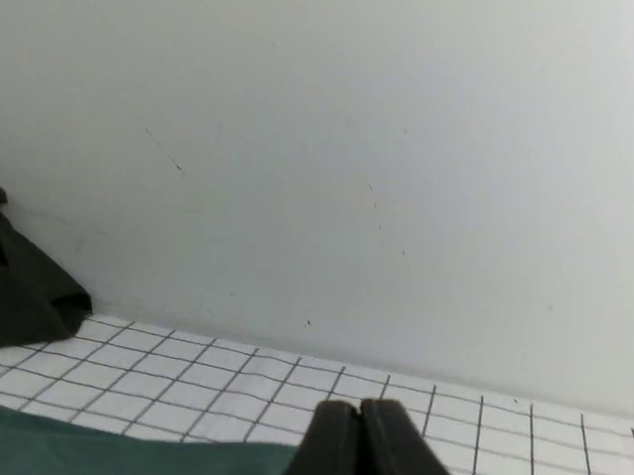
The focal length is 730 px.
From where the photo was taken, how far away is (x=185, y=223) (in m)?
0.750

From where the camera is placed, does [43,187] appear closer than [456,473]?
No

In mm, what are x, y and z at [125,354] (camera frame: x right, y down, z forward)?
(-188, 116, 726)

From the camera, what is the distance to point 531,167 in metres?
0.634

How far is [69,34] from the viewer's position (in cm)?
70.9

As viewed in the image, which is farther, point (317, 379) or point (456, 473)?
point (317, 379)

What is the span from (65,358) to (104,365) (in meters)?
0.040

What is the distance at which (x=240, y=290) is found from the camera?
0.763 metres

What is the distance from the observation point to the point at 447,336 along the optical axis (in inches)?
28.35

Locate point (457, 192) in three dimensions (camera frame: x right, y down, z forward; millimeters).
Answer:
(126, -41, 660)

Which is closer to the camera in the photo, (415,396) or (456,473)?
(456,473)

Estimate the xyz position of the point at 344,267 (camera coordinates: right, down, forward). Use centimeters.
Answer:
(2.7, 3.0, 72.0)

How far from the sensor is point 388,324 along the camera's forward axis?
0.732 metres

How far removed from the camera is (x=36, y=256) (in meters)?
0.778

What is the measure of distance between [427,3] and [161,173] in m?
0.304

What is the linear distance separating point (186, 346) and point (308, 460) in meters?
0.685

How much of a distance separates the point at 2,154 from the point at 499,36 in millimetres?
513

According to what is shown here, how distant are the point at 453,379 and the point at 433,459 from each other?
0.665 meters

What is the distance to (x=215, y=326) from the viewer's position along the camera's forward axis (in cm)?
78.7

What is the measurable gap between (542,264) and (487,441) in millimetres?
168

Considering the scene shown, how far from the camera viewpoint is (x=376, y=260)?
70.7 centimetres
